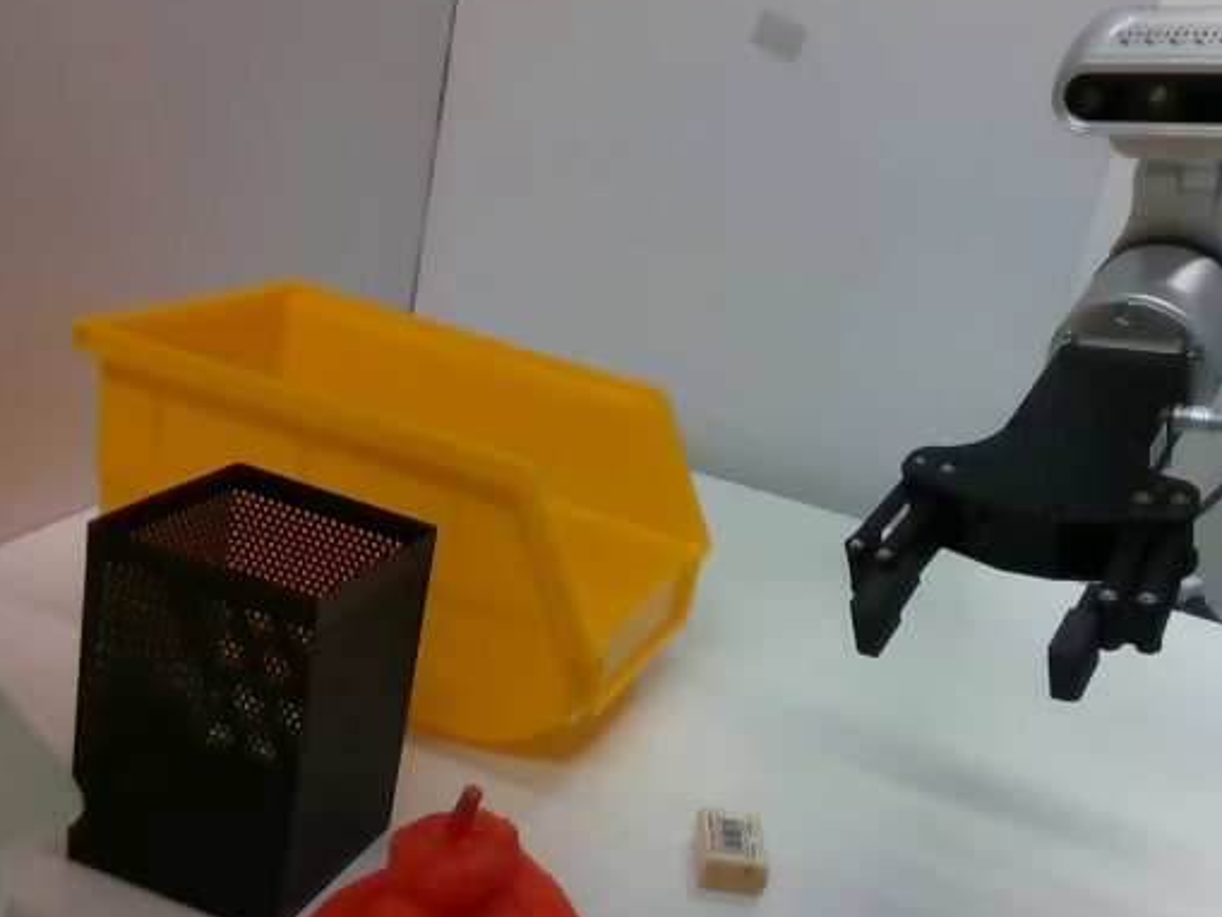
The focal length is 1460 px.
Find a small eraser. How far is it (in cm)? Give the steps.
Position in the image: (726, 841)
Edge pixels: (695, 852), (764, 852)
Span in pixels = 764 - 695 = 69 px
Actual span ~ 2.4 cm
Distance = focal length * actual span / span in pixels = 1460 * 2.4 / 69 = 50.8 cm
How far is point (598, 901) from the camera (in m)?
0.472
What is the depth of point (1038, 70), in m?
0.826
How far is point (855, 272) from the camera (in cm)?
88.5
